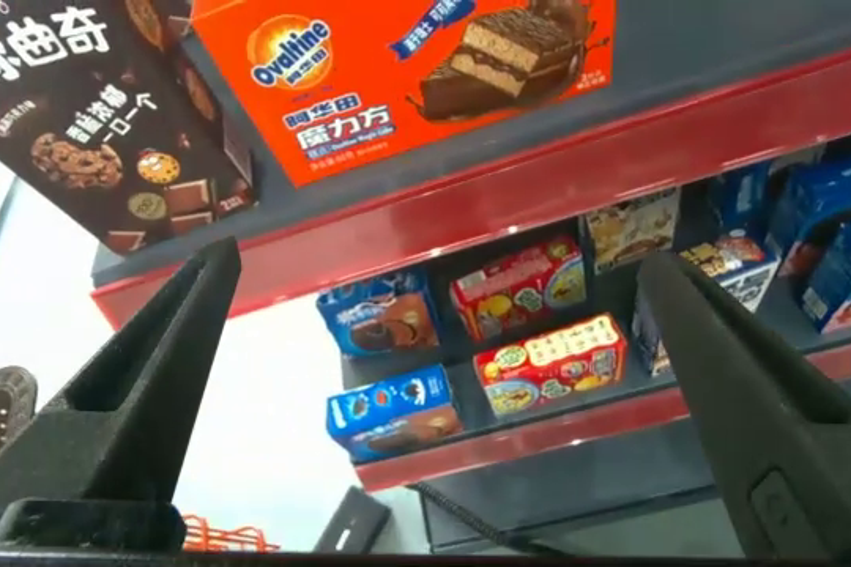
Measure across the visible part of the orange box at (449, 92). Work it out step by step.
Physical size ≈ 16.7 cm
Edge pixels: (235, 92), (583, 92)
Size in pixels = 583 - 235 = 348 px
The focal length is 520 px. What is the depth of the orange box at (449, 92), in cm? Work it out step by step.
Distance = focal length · physical size / size in pixels = 520 · 16.7 / 348 = 25.0 cm
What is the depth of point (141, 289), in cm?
28.5
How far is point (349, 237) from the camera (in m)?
0.271
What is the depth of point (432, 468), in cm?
60.7
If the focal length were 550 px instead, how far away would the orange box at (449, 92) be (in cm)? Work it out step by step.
Distance = focal length · physical size / size in pixels = 550 · 16.7 / 348 = 26.4 cm
